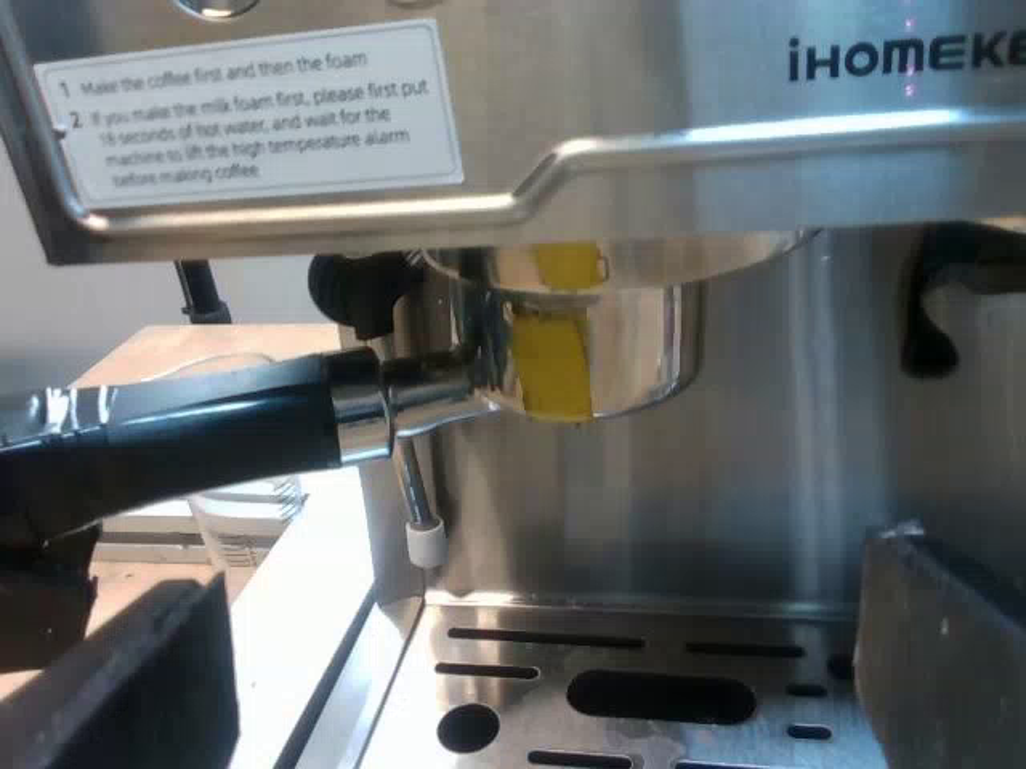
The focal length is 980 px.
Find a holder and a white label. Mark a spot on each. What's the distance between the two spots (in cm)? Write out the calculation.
Holder: at (593, 345), depth ≈ 21.9 cm
White label: at (257, 104), depth ≈ 16.0 cm
Difference across the image ≈ 6.8 cm
Depth difference = 21.9 − 16.0 = 5.9 cm
Total distance = √(difference across the image² + depth difference²) = √(6.8² + 5.9²) = 9.0 cm
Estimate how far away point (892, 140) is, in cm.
14.4
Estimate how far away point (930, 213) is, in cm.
14.8
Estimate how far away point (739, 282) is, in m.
0.274
